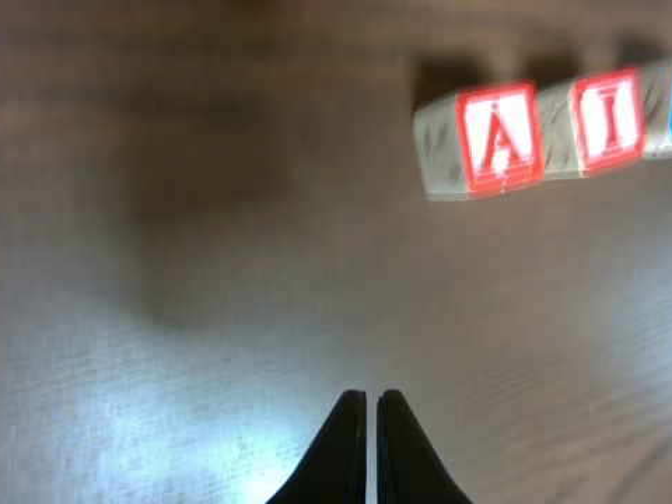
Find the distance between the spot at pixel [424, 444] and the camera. 2.7 inches
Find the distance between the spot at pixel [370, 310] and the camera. 6.5 inches
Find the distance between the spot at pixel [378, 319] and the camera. 6.5 inches
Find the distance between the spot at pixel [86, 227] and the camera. 5.4 inches
